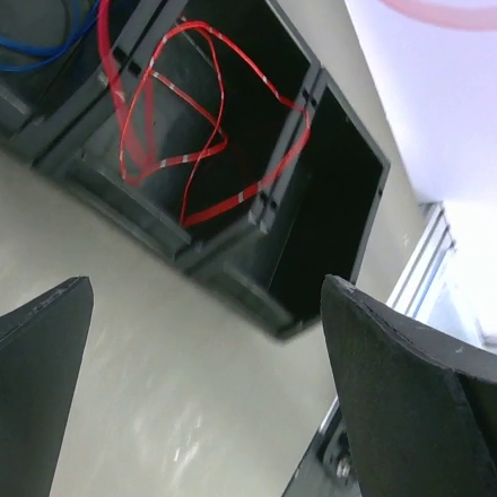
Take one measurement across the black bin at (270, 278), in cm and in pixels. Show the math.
Real size ≈ 17.9 cm
Edge pixels: (247, 314), (366, 133)
Apparent size = sqrt((366 - 247)^2 + (314 - 133)^2) = 217 px
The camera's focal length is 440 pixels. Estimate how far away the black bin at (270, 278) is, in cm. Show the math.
Distance = focal length * real size / apparent size = 440 * 17.9 / 217 = 36.3 cm
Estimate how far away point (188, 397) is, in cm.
33.8
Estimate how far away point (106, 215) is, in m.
0.262
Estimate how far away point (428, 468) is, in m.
0.076
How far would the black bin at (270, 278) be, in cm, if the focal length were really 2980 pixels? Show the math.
Distance = focal length * real size / apparent size = 2980 * 17.9 / 217 = 245.8 cm
